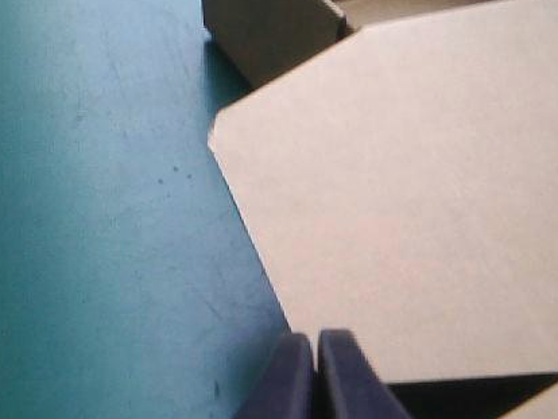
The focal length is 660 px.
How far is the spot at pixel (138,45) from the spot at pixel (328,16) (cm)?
Close to 21.4 cm.
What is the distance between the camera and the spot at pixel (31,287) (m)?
Around 0.337 m.
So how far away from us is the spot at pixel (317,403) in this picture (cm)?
It's about 10.2 cm away.
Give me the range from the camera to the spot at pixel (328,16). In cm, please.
It's about 33.3 cm away.
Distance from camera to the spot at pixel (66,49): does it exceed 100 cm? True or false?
false
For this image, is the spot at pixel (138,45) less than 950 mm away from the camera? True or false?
true
